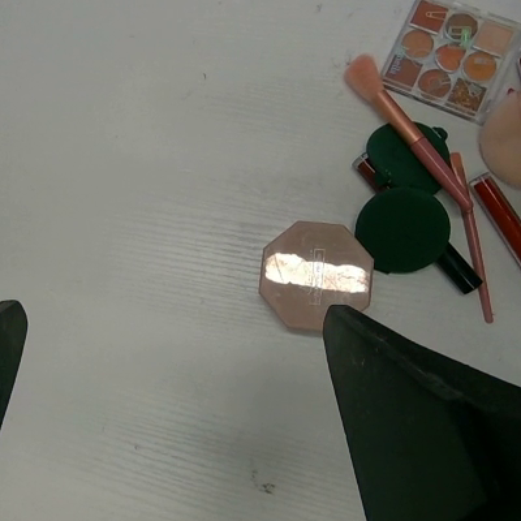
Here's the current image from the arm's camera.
<question>After a quarter turn counterclockwise, is the square palette at pixel (451, 59) above or below the pink brush at pixel (361, 74)?</question>
<answer>Above</answer>
<question>Is the square palette at pixel (451, 59)'s center x pixel coordinate less than the pink brush at pixel (361, 74)'s?</question>
<answer>No</answer>
